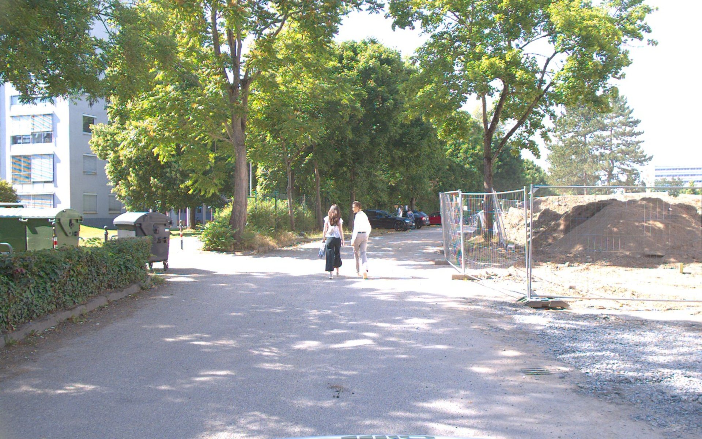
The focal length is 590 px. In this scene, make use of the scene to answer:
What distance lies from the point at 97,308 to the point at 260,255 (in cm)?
1068

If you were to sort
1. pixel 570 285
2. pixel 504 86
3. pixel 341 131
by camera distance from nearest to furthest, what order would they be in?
pixel 570 285
pixel 504 86
pixel 341 131

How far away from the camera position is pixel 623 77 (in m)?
17.8

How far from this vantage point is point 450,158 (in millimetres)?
68621

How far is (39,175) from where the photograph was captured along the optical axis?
47.7 m

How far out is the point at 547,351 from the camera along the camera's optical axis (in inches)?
274

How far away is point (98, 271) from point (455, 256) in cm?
1228

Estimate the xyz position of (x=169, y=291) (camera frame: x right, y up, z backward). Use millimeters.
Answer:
(-3557, -1369, -11193)

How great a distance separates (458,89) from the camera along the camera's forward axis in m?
21.0

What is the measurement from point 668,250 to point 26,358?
17895 mm

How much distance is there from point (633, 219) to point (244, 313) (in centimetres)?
1546

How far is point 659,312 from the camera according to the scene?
9.67 m

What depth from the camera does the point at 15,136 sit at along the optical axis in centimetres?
4829

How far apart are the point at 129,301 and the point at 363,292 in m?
4.26

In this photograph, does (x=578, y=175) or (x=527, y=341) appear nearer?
(x=527, y=341)

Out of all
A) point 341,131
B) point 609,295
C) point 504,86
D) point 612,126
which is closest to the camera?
point 609,295

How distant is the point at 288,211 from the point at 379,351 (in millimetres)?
22605

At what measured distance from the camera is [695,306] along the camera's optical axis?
9.96 meters

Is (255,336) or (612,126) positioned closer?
(255,336)

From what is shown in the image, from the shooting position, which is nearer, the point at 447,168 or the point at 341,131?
the point at 341,131

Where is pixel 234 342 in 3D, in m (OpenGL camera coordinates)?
(-1.45, -1.43, -7.04)

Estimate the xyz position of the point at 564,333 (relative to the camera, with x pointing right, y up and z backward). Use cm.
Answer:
(279, -150, -792)

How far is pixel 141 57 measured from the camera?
377 inches
